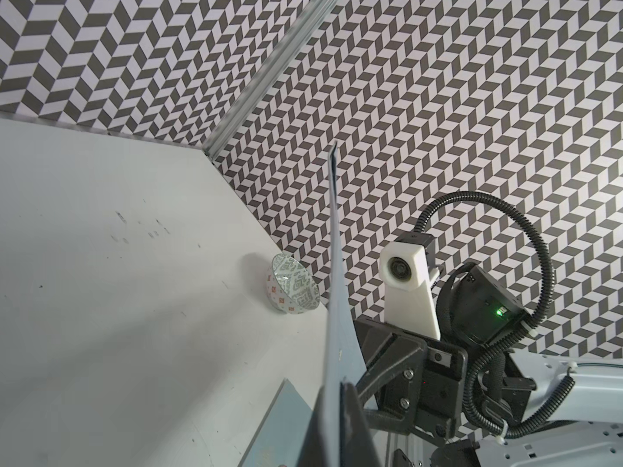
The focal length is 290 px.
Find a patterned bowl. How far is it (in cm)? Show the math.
Pixel: (293, 292)
Edges: (274, 257), (303, 311)
Size in pixels = √((303 - 274)² + (311 - 257)²) = 61 px
True size ≈ 10.8 cm
Distance = focal length · true size / size in pixels = 290 · 10.8 / 61 = 51.3 cm
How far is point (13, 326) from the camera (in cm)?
25.6
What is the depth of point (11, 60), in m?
0.346
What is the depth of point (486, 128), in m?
0.603
